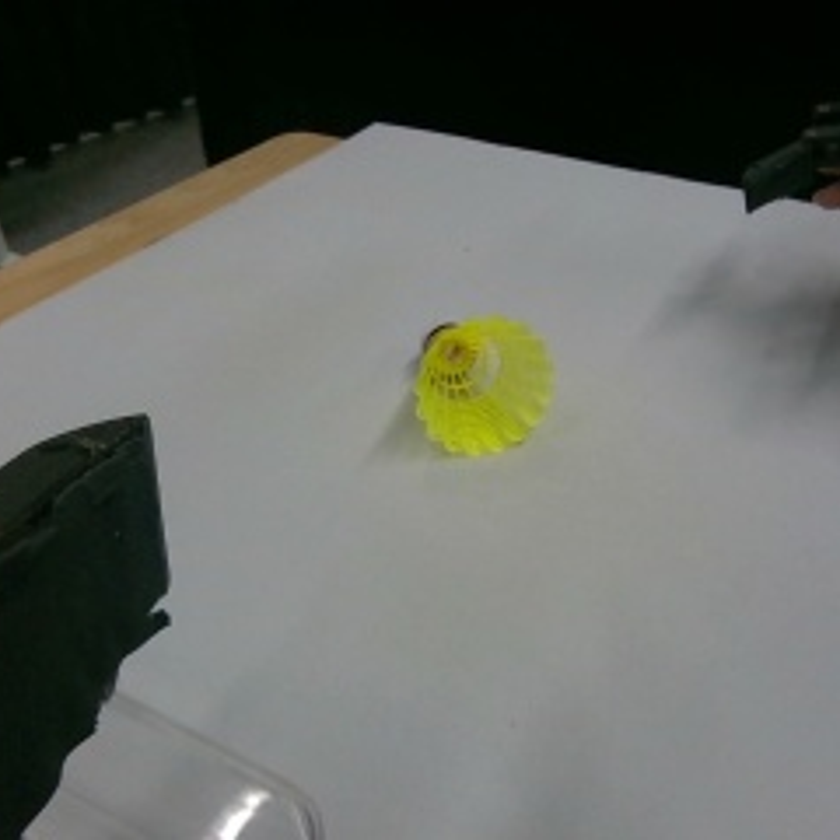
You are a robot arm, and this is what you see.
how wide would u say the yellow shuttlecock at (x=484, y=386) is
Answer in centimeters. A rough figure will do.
6 cm

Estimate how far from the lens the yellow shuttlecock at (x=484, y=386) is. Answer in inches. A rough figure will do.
14 in

